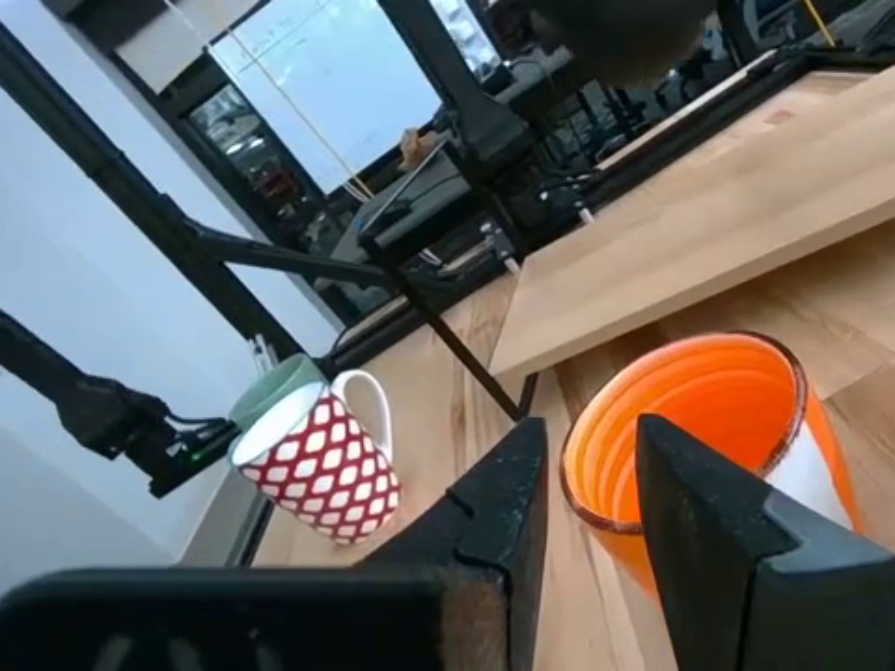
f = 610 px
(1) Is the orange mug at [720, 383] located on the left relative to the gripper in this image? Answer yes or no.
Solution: No.
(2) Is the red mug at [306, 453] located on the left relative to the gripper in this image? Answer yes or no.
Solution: Yes.
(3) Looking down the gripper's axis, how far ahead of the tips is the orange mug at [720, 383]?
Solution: Roughly 114 mm.
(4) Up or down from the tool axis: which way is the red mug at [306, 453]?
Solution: Down.
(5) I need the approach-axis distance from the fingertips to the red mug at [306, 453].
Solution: Roughly 259 mm.
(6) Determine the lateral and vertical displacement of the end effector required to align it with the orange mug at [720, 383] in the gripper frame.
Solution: Right by 59 mm / down by 41 mm.
